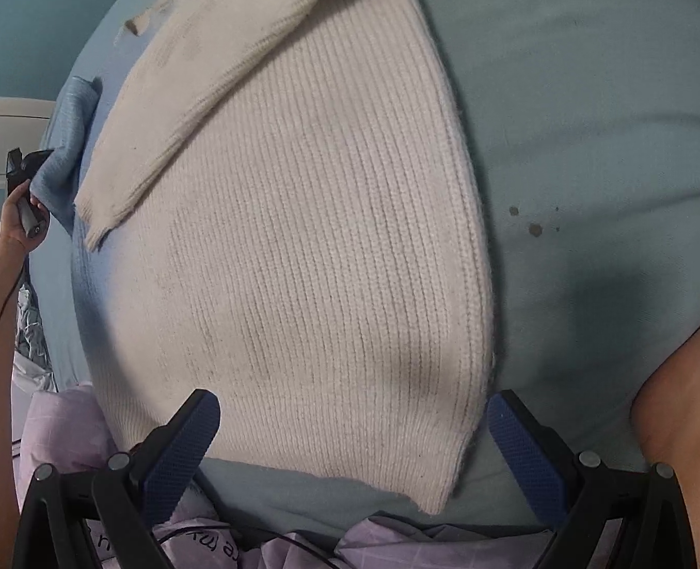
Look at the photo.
the pale blue bedsheet at pixel (585,122) z distance from camera (cm) ... 11.9
the surface at (509,298) z distance from camera (cm) ... 14.9
the surface at (597,301) z distance from camera (cm) ... 12.8
the surface at (384,477) z distance from camera (cm) ... 18.5
the surface at (232,440) z distance from camera (cm) ... 24.0
